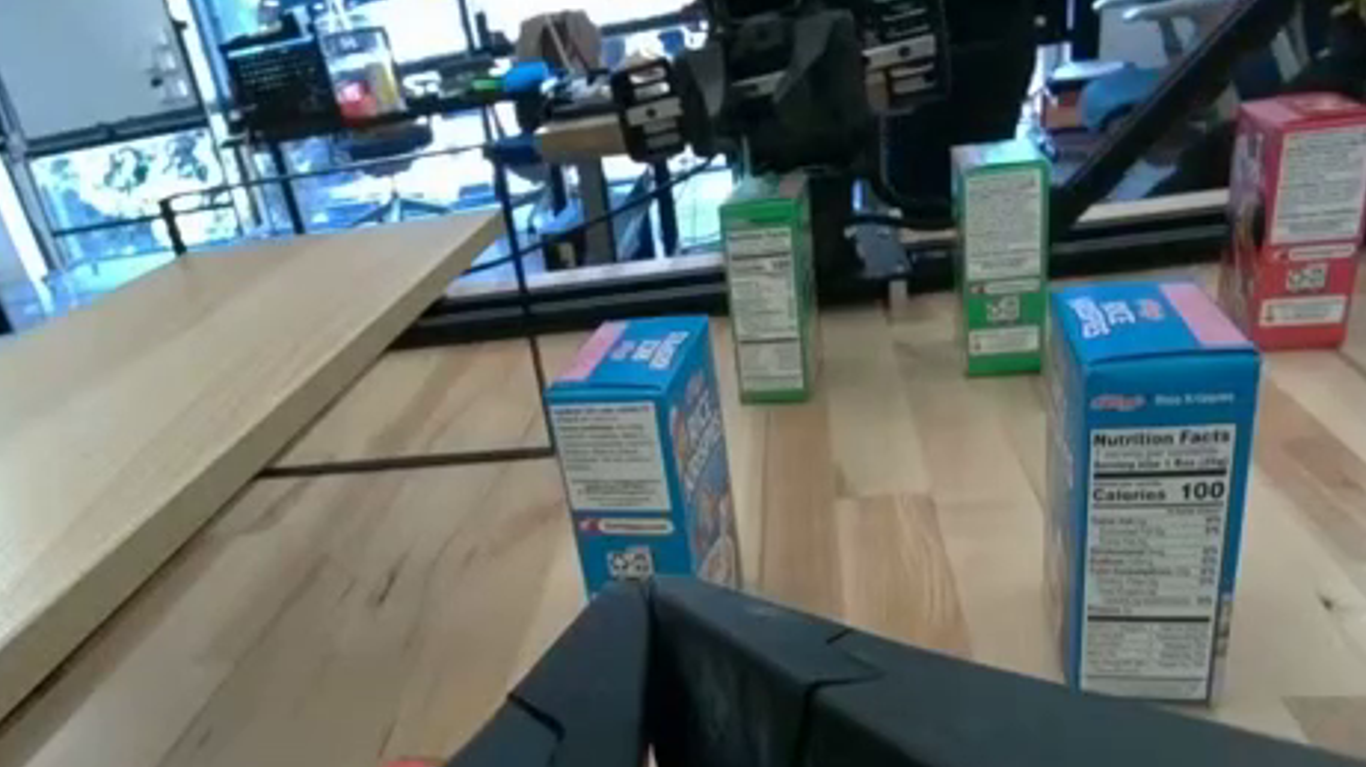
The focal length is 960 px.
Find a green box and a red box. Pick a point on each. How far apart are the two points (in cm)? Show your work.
Green box: pixel (1000, 170), depth ≈ 50.2 cm
Red box: pixel (1308, 140), depth ≈ 46.8 cm
Offset in the image plane ≈ 13.8 cm
Depth offset = 50.2 - 46.8 = 3.4 cm
Distance = sqrt(offset in the image plane^2 + depth offset^2) = sqrt(13.8^2 + 3.4^2) = 14.2 cm
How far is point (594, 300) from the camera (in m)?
0.79
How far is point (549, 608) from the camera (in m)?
0.43
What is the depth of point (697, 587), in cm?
9.8
